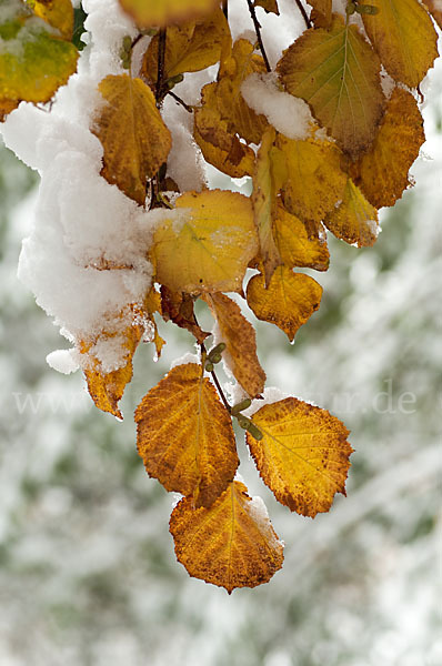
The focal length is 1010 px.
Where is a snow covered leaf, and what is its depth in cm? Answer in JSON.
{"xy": [267, 200], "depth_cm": 42.7}
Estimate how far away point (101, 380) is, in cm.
45.5
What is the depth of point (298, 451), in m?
0.488
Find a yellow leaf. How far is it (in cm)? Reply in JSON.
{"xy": [187, 435], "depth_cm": 46.7}
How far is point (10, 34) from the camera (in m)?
0.387
